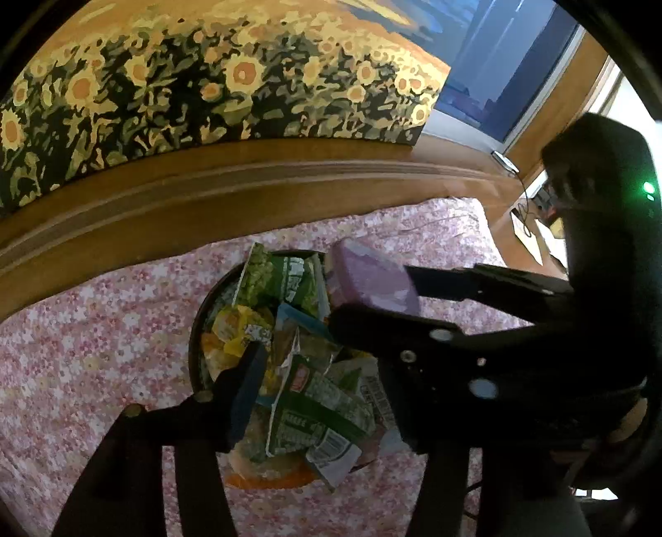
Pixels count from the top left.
<question>Check if the surface at x=498, y=112 is closer to camera than the surface at x=217, y=470. True or false?</question>
<answer>false</answer>
<question>Compute the depth of the surface at x=440, y=281 in camera coordinates. Tell me briefly.</question>
<answer>Close to 0.14 metres.</answer>
<question>Give me the depth of the surface at x=202, y=274. Tell me briefly.</question>
<answer>Somewhere near 0.17 metres.</answer>
